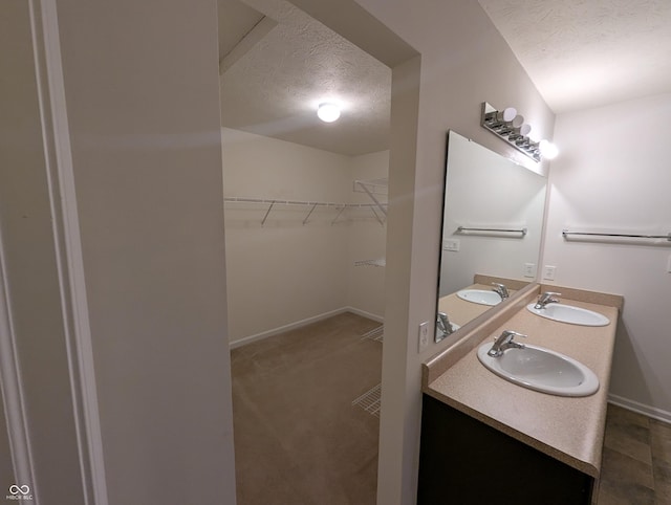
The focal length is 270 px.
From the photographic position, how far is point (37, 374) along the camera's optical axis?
0.31 meters

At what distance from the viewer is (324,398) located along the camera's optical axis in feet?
7.23

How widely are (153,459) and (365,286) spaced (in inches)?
142

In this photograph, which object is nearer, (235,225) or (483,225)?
(483,225)

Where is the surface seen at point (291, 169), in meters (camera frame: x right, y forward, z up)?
(-0.53, 3.29, 1.02)

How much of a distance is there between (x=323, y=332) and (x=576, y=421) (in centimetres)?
275

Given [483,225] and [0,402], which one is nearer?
[0,402]

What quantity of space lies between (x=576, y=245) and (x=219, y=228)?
2841 mm

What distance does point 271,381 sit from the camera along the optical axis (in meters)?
2.42

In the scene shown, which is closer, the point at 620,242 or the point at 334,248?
the point at 620,242

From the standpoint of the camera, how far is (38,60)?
30 centimetres

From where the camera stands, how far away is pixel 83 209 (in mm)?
356

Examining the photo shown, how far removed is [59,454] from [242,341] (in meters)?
2.90

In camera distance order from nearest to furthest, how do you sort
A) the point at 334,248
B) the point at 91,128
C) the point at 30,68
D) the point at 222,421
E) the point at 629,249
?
1. the point at 30,68
2. the point at 91,128
3. the point at 222,421
4. the point at 629,249
5. the point at 334,248

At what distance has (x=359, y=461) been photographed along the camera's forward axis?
1.66 metres

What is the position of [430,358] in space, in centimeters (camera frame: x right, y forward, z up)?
(41, 117, -46)

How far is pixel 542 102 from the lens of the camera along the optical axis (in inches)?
79.3

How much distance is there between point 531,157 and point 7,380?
2.51m

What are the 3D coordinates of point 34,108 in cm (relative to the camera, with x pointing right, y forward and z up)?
(-33, 30, 16)

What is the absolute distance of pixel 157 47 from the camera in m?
0.40

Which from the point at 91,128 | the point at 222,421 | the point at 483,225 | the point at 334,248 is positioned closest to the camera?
the point at 91,128

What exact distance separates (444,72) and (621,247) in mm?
2160

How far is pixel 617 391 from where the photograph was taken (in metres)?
2.16
